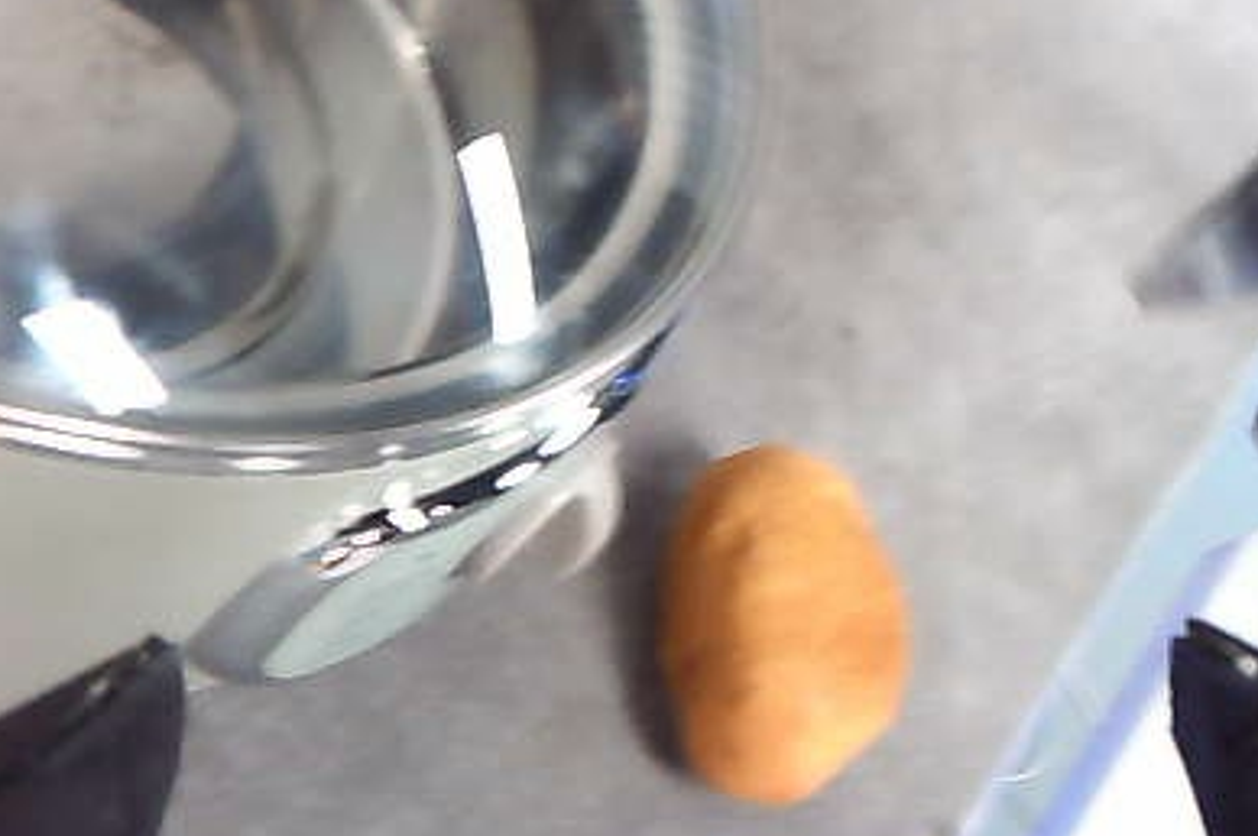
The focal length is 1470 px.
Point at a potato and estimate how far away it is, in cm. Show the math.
Location: (779, 588)
Edge pixels: (784, 448), (784, 801)
Apparent span = 801 − 448 = 353 px
Physical span ≈ 9.4 cm
Distance = focal length × physical span ÷ apparent span = 1470 × 9.4 ÷ 353 = 39.1 cm
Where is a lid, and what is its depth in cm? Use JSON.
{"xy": [82, 118], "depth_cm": 33.5}
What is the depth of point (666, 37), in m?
0.296
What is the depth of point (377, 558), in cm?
23.9
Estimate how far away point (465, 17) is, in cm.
34.2
